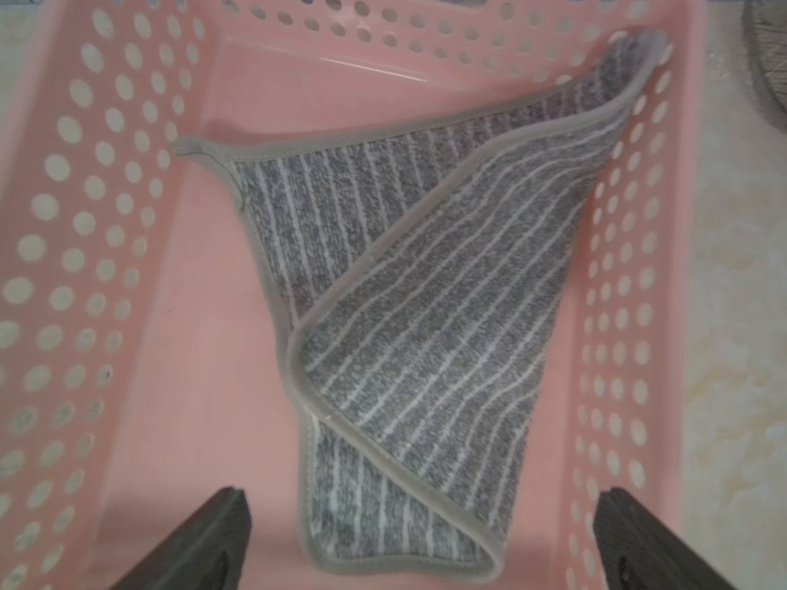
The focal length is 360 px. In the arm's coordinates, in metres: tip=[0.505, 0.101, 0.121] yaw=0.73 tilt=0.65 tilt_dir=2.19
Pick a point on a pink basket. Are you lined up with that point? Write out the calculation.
Pink basket: pixel (111, 405)
Where the gripper would land if lowered vertically: (419, 417)
Offset right in the image ~ -0.156 m
Offset up in the image ~ 0.006 m
Image right, in the arm's axes = (cos(yaw), sin(yaw)) = (cos(0.73), sin(0.73)) = (0.745, 0.667)
Image up, in the arm's axes = (-sin(yaw), cos(yaw)) = (-0.667, 0.745)
Move = offset right * image right + offset up * image up = -0.156 * (0.745, 0.667) + 0.006 * (-0.667, 0.745) = (-0.120, -0.100) m
Target = tip + move = (0.505, 0.101) + (-0.120, -0.100) = (0.385, 0.001) m
Length of the move = sqrt((-0.120)**2 + (-0.100)**2) = 0.156 m
Lined up (within 0.02 m)? 0.156 >= 0.02, so no
